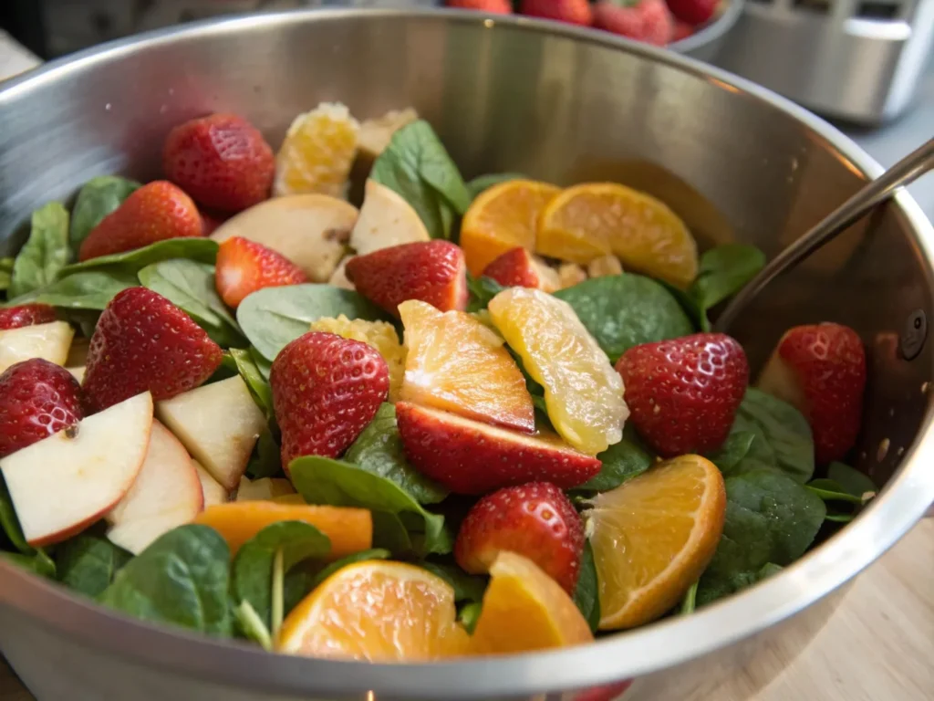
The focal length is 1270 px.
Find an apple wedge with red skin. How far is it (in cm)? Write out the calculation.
Pixel: (485, 453)
Endpoints: (399, 435), (596, 473)
Size in pixels = sqrt((596 - 399)^2 + (473 - 435)^2) = 201 px
Physical size ≈ 5.3 cm
Distance from the camera = focal length * physical size / size in pixels = 1270 * 5.3 / 201 = 33.5 cm
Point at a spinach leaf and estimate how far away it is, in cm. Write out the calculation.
Pixel: (367, 496)
Endpoints: (293, 463), (450, 536)
Size in pixels = sqrt((450 - 293)^2 + (536 - 463)^2) = 173 px
Physical size ≈ 4.5 cm
Distance from the camera = focal length * physical size / size in pixels = 1270 * 4.5 / 173 = 33.0 cm
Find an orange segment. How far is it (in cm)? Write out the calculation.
Pixel: (377, 616)
Endpoints: (283, 622), (455, 612)
Size in pixels = sqrt((455 - 283)^2 + (622 - 612)^2) = 172 px
Physical size ≈ 4.1 cm
Distance from the camera = focal length * physical size / size in pixels = 1270 * 4.1 / 172 = 30.3 cm
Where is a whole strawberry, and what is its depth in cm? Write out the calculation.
Pixel: (821, 383)
Endpoints: (806, 327), (842, 456)
Size in pixels = sqrt((842 - 806)^2 + (456 - 327)^2) = 134 px
Physical size ≈ 4.1 cm
Distance from the camera = focal length * physical size / size in pixels = 1270 * 4.1 / 134 = 38.9 cm
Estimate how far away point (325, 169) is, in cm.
47.0
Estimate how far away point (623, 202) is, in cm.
46.1
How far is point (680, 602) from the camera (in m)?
0.34
